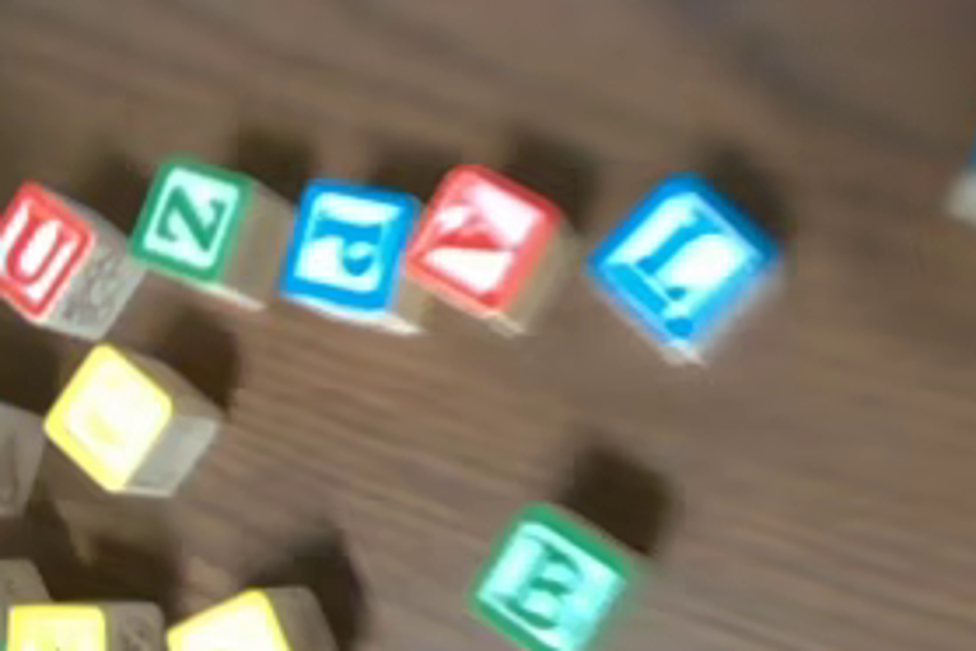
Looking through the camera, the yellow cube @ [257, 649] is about 0.285 m away.
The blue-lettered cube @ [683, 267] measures 0.035 m across.
